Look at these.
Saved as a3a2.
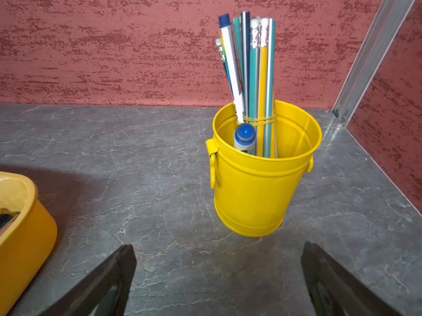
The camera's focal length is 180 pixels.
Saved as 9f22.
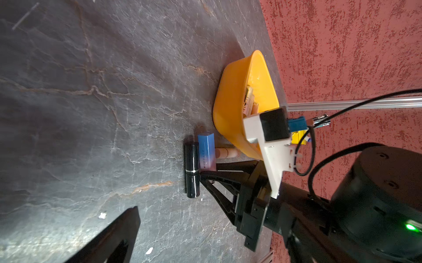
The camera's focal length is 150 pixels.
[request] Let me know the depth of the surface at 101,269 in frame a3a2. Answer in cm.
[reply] about 7.8 cm
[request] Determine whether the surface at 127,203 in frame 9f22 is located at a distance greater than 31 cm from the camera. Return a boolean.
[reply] false
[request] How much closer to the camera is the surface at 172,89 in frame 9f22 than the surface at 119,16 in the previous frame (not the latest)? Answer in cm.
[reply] 14.4 cm
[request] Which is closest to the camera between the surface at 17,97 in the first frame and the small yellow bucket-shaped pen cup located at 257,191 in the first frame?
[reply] the small yellow bucket-shaped pen cup located at 257,191 in the first frame
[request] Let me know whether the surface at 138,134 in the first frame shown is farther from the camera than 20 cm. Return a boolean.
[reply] true
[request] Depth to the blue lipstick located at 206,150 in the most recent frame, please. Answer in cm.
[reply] about 22.5 cm
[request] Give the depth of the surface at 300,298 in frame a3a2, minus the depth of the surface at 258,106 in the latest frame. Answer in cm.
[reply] -26.4 cm
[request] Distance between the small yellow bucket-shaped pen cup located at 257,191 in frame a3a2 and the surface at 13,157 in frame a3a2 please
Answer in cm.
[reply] about 39.4 cm
